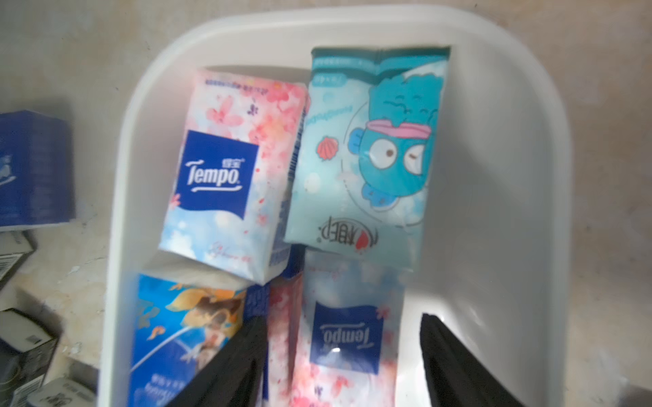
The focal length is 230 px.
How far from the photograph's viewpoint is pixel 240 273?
0.283 ft

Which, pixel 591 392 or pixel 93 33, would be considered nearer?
pixel 591 392

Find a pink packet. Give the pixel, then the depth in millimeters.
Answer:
(347, 338), 106 millimeters

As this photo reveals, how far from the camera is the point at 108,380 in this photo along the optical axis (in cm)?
9.1

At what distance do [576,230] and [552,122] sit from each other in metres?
0.09

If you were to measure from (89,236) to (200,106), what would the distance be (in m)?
0.17

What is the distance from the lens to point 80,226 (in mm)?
174

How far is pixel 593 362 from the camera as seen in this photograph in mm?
122

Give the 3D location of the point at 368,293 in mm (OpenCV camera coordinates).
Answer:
(17, 41, 106)

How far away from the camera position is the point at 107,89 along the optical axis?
173 mm

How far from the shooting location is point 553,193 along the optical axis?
0.231ft

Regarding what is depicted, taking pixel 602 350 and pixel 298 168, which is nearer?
pixel 298 168

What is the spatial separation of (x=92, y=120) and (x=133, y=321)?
16.6cm

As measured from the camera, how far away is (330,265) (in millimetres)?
109

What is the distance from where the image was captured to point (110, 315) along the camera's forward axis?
9.1 cm

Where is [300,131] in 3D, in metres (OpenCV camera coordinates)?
(-0.012, -0.024, 0.086)

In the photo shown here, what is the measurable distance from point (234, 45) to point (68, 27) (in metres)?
0.20

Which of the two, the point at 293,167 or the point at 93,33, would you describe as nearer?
the point at 293,167
